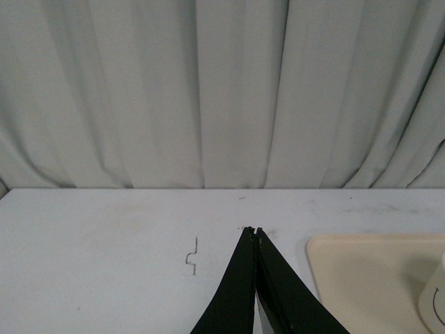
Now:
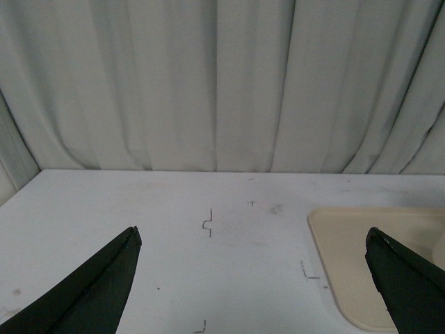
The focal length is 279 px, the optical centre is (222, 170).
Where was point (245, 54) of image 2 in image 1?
[231, 61]
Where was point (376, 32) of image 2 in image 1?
[385, 33]
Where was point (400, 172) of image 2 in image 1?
[407, 186]
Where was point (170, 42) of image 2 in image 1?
[142, 49]
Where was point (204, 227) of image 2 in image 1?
[187, 261]
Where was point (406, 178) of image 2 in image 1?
[414, 193]
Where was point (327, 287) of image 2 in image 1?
out of view
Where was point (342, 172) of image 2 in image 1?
[343, 186]
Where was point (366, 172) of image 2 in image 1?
[370, 186]
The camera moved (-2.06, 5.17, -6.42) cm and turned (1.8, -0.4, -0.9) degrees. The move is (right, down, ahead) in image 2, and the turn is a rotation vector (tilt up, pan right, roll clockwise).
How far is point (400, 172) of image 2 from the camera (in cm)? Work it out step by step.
Match in image 1: (407, 186)
Lens distortion: small
Corrected for the turn = (407, 186) rotated by (-1.8, 0.4, 0.9) degrees = (410, 198)
Parallax in y = 198 - 172 = 26 px
Pixels from centre = 198 - 170 = 28 px
Depth = (focal length * move down - pixels from centre * move ahead) / parallax = (279 * 5.17 - 28 * (-6.42)) / 26 = (1442.43 - (-179.76)) / 26 = 1622.19 / 26 = 62.4 cm
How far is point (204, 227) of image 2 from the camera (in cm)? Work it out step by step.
Match in image 1: (187, 261)
Lens distortion: small
Corrected for the turn = (187, 261) rotated by (-1.8, 0.4, 0.9) degrees = (187, 270)
Parallax in y = 270 - 227 = 43 px
Pixels from centre = 270 - 170 = 100 px
Depth = (focal length * move down - pixels from centre * move ahead) / parallax = (279 * 5.17 - 100 * (-6.42)) / 43 = (1442.43 - (-642)) / 43 = 2084.43 / 43 = 48.5 cm
